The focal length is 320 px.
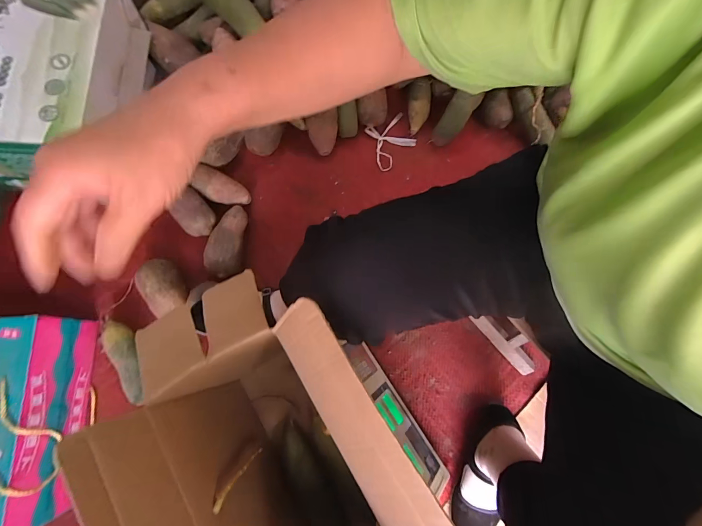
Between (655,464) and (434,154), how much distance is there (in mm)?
660

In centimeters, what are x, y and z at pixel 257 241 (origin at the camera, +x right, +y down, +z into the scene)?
(-21.1, -4.9, 73.2)

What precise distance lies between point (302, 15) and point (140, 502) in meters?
0.37

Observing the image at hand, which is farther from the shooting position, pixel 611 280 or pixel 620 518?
pixel 620 518

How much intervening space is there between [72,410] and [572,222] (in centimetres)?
84.0

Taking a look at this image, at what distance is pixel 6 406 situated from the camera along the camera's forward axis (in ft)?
1.64

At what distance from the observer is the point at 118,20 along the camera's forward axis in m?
0.58

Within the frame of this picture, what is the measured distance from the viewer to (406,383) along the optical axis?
0.66 meters

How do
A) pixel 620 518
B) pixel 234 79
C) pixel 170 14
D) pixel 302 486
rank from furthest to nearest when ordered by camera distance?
1. pixel 170 14
2. pixel 302 486
3. pixel 620 518
4. pixel 234 79

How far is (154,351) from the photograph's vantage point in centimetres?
32.9

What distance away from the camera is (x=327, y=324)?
9.39 inches

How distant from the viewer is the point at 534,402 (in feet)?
2.13

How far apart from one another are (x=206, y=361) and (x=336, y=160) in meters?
0.59

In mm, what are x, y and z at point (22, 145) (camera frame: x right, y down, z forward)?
(-485, -174, 478)

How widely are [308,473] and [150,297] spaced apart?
1.413 ft

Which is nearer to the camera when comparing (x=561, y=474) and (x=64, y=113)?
(x=561, y=474)

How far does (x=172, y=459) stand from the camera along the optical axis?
0.971ft

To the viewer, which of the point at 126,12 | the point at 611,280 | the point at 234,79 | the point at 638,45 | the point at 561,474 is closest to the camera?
the point at 638,45

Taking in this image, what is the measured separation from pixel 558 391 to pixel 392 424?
0.29 metres

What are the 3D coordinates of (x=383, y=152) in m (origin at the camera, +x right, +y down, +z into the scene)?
(0.079, -0.267, 0.780)

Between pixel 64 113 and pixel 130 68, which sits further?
pixel 130 68

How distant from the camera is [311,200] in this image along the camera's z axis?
751mm

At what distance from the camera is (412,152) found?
0.78 meters
